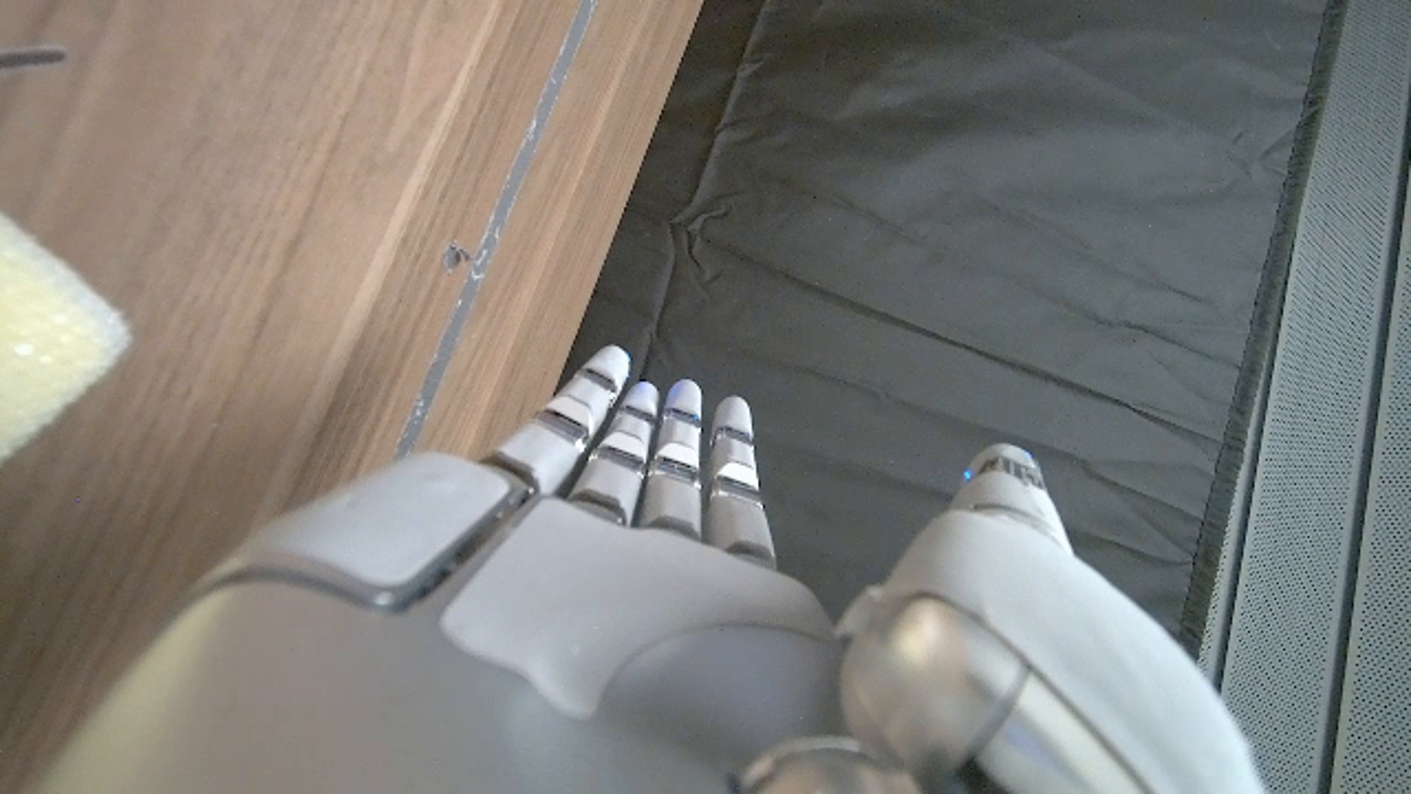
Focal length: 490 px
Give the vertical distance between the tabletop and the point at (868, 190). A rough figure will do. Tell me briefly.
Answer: The point at (868, 190) is 26cm above the tabletop.
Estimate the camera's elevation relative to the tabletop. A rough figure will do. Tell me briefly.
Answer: The lens's height over the tabletop is 14cm.
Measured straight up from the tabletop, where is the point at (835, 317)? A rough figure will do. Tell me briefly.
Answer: Relative to the tabletop, the height of the point at (835, 317) is 27cm.
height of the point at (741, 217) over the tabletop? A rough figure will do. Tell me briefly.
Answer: Measured up from the tabletop, the point at (741, 217) is at 13cm.
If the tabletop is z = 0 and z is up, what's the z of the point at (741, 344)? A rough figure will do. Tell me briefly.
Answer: Measured up from the tabletop, the point at (741, 344) is at 17cm.
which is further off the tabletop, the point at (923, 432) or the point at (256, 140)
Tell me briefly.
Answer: Of the point at (923, 432) and the point at (256, 140), the point at (923, 432) is higher.
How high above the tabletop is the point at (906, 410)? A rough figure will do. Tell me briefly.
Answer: Measured up from the tabletop, the point at (906, 410) is at 39cm.
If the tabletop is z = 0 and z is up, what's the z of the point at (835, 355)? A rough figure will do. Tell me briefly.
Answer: Measured up from the tabletop, the point at (835, 355) is at 28cm.
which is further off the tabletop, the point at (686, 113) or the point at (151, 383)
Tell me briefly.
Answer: The one that's higher is the point at (686, 113).
